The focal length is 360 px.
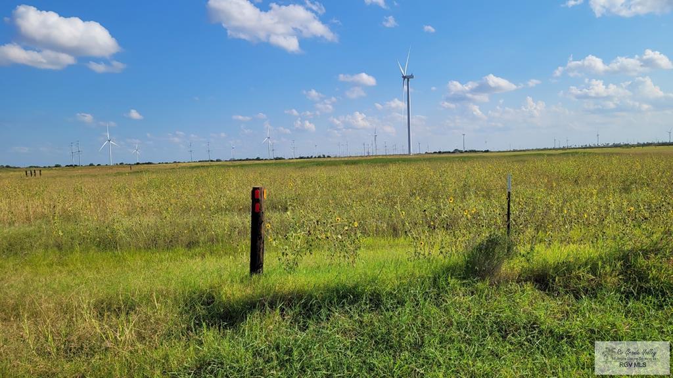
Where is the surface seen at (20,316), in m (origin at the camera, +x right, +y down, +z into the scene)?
(-3.80, 1.54, 4.38)

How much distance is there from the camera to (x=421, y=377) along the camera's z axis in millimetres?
3014

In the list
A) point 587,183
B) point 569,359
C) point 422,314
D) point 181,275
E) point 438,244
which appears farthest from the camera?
point 587,183

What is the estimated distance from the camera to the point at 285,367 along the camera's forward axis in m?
3.16

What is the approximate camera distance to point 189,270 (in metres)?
5.63

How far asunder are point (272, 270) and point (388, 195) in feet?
25.0

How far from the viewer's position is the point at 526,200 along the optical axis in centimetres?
830

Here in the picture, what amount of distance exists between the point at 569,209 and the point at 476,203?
7.15 feet

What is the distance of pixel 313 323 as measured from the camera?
3.81 m

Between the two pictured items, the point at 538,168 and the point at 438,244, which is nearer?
the point at 438,244

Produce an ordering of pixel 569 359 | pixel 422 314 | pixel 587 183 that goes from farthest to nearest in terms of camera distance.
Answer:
pixel 587 183 → pixel 422 314 → pixel 569 359

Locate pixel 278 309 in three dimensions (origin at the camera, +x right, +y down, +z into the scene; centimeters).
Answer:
(-63, 131, 396)

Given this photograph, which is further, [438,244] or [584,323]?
[438,244]

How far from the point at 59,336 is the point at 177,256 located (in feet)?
10.7

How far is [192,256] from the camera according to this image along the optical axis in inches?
281

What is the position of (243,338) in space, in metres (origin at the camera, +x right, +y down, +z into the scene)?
(-0.91, 1.46, 3.56)

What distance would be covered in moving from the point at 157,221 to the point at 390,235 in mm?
5727

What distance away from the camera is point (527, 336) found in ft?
11.7

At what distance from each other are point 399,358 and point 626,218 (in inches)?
201

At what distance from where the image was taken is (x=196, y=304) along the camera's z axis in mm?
4348

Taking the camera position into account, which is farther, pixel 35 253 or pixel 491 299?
pixel 35 253

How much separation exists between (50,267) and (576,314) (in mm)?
8244

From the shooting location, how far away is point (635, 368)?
309 centimetres
